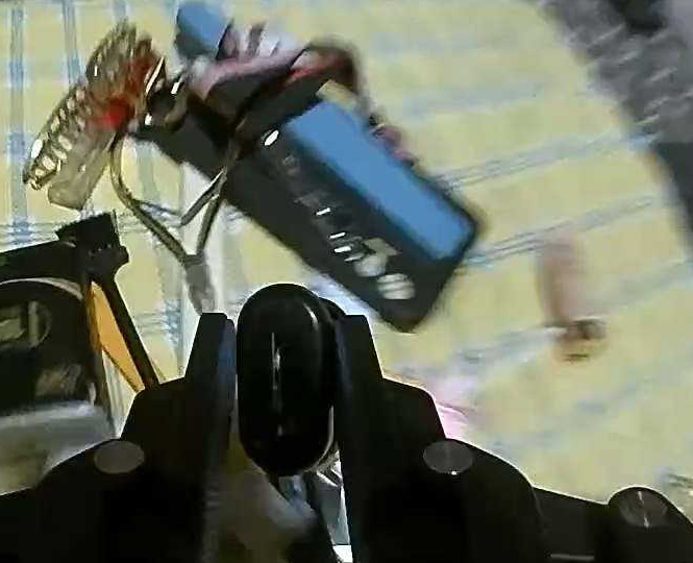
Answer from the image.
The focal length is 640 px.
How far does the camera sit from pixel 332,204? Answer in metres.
0.277 m.

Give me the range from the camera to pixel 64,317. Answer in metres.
0.198 m.

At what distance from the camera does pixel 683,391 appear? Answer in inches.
11.8 in.

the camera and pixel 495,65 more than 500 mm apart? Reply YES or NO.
NO.

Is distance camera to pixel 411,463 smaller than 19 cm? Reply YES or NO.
YES.

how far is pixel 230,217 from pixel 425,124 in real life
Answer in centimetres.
12.1 cm.

